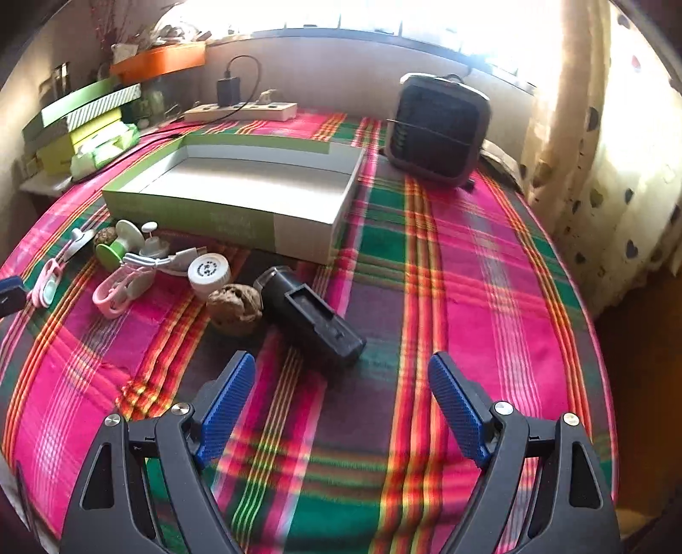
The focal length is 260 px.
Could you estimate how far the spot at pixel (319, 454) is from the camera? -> 4.1 inches
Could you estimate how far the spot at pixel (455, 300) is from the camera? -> 6.8 inches
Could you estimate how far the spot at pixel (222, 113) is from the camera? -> 16.3 inches
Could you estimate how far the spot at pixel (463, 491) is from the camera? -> 3.5 inches
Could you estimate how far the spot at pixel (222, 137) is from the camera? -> 10.2 inches
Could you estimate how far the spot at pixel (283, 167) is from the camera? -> 10.6 inches
